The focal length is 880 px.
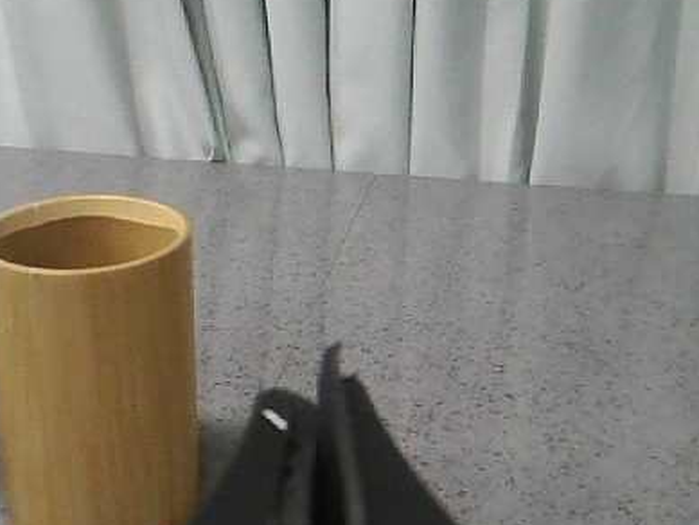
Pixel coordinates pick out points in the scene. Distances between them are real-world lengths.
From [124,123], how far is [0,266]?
0.565 m

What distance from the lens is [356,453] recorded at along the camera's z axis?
0.094m

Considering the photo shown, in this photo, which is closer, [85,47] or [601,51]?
[601,51]

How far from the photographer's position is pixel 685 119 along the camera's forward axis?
0.768 meters

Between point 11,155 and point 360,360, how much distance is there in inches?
19.97

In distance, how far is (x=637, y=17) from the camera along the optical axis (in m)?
0.740

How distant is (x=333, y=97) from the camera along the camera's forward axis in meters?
0.805

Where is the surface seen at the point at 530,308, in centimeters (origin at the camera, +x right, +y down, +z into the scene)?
(11.5, 2.9, 57.5)

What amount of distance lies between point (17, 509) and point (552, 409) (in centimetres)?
26.5

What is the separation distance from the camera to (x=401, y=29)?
30.11 inches

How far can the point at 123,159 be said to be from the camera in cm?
84.7

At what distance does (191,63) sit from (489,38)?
268 millimetres

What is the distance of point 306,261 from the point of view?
636 mm

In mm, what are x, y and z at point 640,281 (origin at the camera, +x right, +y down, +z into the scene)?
(197, 12, 620)

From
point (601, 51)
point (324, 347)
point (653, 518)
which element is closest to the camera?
point (653, 518)

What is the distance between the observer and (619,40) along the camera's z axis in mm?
748

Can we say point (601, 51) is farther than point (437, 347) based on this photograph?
Yes

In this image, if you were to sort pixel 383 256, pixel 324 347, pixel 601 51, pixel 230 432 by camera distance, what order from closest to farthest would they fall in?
pixel 230 432 → pixel 324 347 → pixel 383 256 → pixel 601 51

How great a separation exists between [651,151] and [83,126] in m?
0.529

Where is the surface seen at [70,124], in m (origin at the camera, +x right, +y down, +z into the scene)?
(-0.276, -0.136, 0.859)

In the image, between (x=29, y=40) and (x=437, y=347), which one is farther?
(x=29, y=40)

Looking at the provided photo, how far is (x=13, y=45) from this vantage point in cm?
83.2

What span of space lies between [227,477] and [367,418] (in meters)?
0.020
